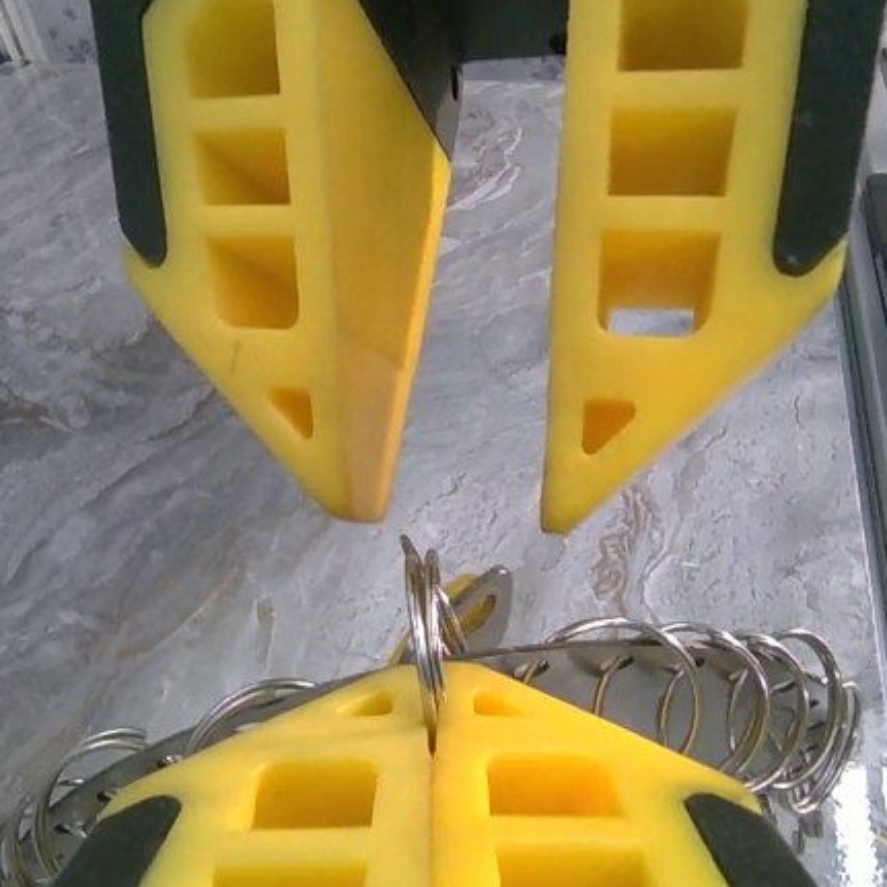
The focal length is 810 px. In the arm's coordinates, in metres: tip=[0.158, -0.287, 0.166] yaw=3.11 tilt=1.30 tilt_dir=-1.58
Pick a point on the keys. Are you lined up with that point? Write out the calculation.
Keys: at (476, 593)
Where the gripper would land, going straight down: below the picture
Error right in the picture: about 0.006 m
Error up in the picture: about 0.113 m
Picture right, in the arm's axes = (cos(yaw), sin(yaw)) = (cos(3.11), sin(3.11)) = (-1.000, 0.032)
Picture up, in the arm's axes = (-sin(yaw), cos(yaw)) = (-0.032, -1.000)
Move = error right * picture right + error up * picture up = 0.006 * (-1.000, 0.032) + 0.113 * (-0.032, -1.000) = (-0.010, -0.113) m
Goal = tip + move = (0.158, -0.287) + (-0.010, -0.113) = (0.148, -0.400) m
Distance to move = sqrt((-0.010)^2 + (-0.113)^2) = 0.113 m
Lined up (within 0.02 m)? 0.113 >= 0.02, so no
